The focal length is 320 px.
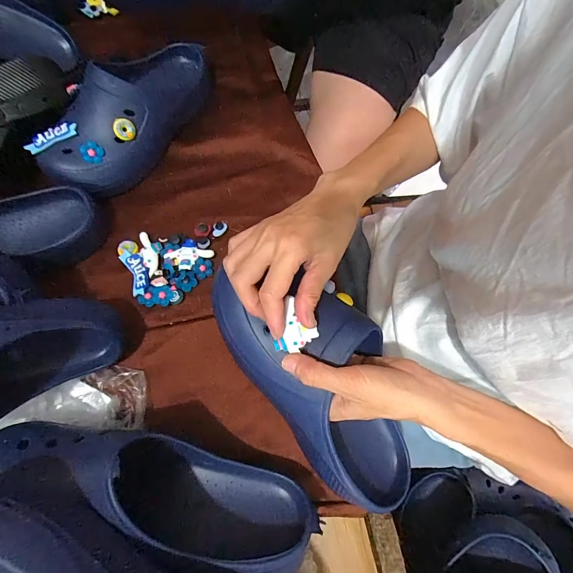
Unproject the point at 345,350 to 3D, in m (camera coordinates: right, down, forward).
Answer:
(0.050, 0.055, 0.276)

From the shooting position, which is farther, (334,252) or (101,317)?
(101,317)

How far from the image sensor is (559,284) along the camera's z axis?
8.02 inches

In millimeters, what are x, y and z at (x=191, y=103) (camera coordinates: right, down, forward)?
(-136, -262, 461)

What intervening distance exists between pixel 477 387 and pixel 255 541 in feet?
0.903

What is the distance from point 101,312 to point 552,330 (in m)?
0.385

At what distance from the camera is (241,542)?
0.281 meters

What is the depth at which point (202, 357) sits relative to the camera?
14.64 inches

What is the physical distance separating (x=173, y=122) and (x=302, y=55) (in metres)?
0.546

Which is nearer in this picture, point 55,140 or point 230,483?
point 230,483

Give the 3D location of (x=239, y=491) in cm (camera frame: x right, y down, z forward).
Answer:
(-4.5, 19.3, 30.4)

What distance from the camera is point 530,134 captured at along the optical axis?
22.9 centimetres

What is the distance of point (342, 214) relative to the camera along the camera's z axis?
0.882 ft

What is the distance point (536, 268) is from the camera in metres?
0.217

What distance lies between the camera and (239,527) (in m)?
0.288

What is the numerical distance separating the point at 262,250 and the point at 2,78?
1.359ft

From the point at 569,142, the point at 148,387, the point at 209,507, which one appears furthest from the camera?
the point at 148,387

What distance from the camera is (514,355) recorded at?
0.812ft

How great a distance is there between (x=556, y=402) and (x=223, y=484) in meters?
0.283

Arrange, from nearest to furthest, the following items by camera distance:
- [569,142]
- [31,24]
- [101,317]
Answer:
[569,142] < [101,317] < [31,24]

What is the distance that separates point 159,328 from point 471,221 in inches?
13.65

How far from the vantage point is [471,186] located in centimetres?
28.2

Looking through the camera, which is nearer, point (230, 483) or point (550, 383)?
point (550, 383)
